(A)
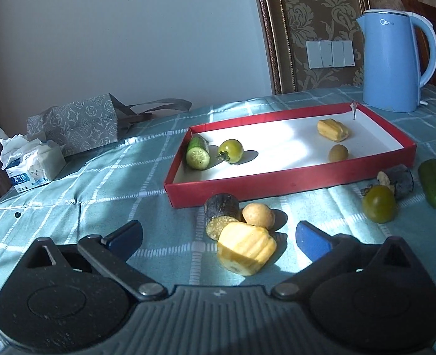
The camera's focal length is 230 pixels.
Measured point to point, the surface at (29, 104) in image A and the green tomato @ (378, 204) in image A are 117 cm apart.
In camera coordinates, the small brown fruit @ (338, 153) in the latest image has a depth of 26 cm.
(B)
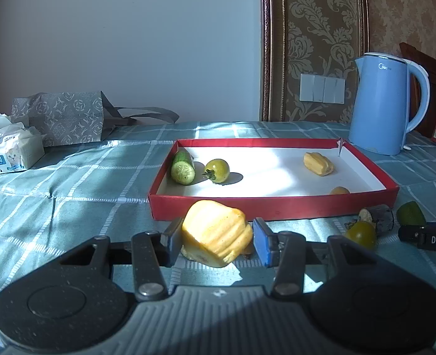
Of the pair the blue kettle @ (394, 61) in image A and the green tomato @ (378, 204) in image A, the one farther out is the blue kettle.
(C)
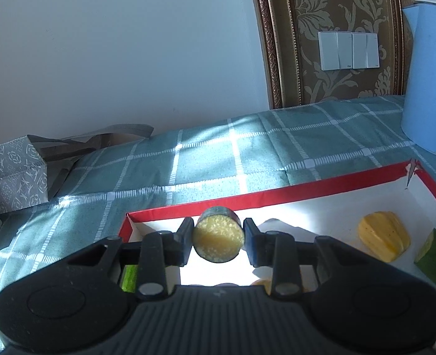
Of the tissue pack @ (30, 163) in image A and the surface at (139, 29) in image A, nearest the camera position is the tissue pack @ (30, 163) in image A.
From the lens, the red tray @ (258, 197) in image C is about 22 cm away.
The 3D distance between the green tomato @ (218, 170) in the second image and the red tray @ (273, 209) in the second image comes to 10 cm.
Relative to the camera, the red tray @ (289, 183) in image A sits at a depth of 24 cm.
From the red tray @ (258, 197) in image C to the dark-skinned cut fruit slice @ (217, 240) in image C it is 9 cm.
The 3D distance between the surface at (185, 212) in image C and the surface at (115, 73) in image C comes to 44 cm.
